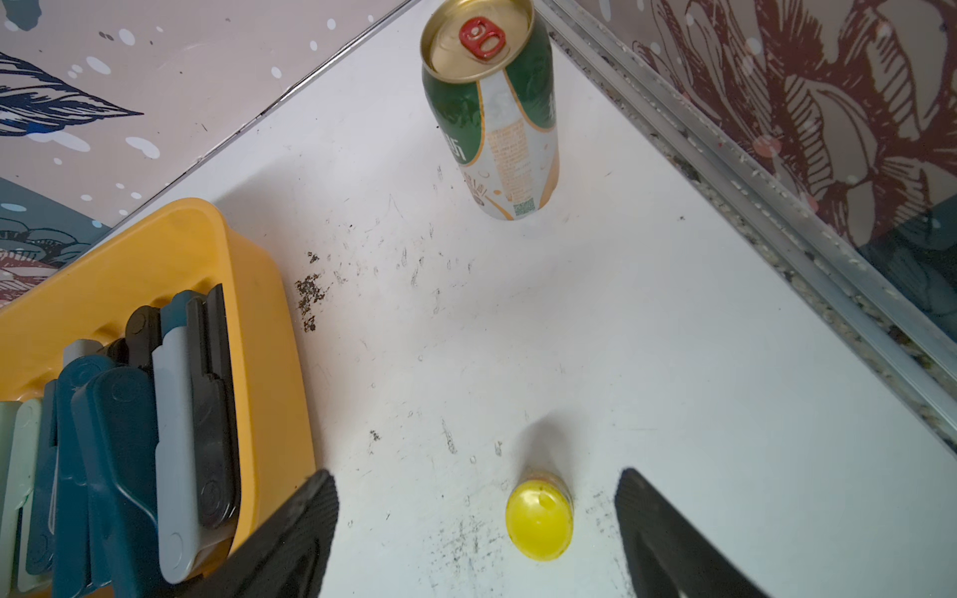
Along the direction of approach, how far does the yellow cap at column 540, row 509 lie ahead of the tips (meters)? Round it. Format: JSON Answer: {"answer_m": 0.04}
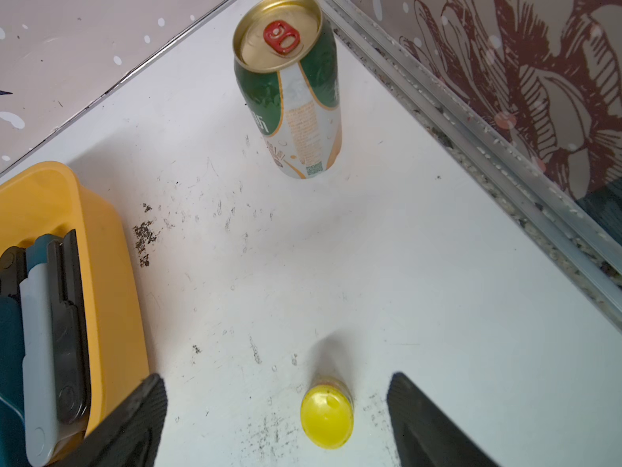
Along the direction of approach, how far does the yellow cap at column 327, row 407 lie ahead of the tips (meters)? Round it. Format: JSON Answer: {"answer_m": 0.04}
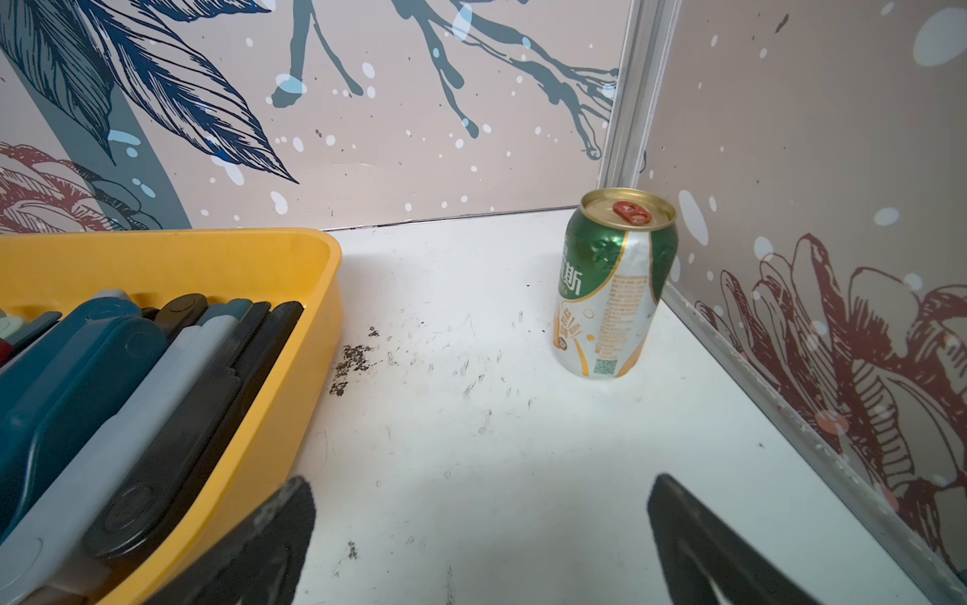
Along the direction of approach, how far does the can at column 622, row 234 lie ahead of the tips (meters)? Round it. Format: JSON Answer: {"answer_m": 0.12}
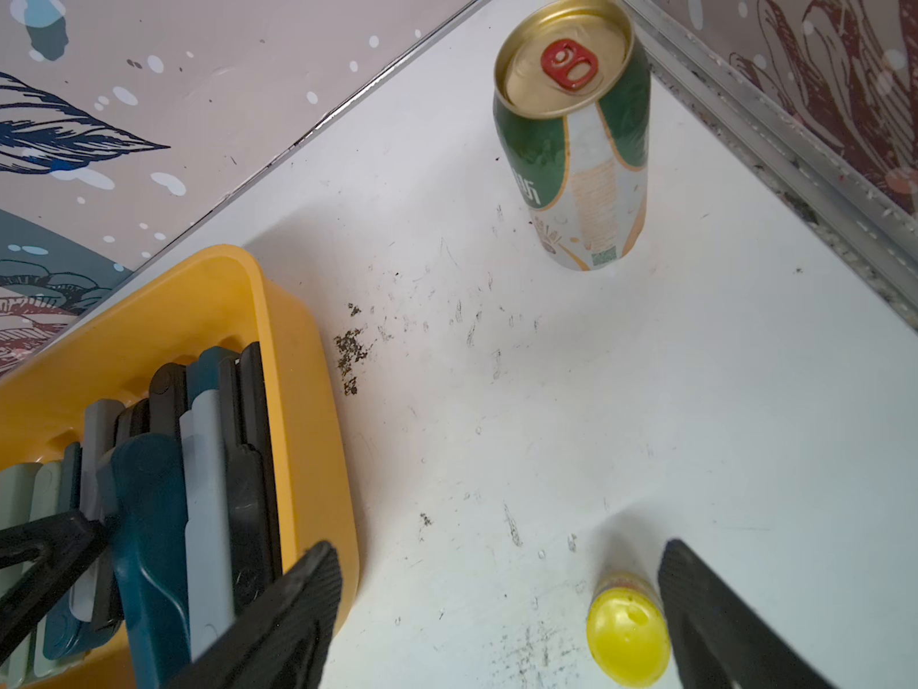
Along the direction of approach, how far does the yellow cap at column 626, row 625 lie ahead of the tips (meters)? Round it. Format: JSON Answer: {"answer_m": 0.03}
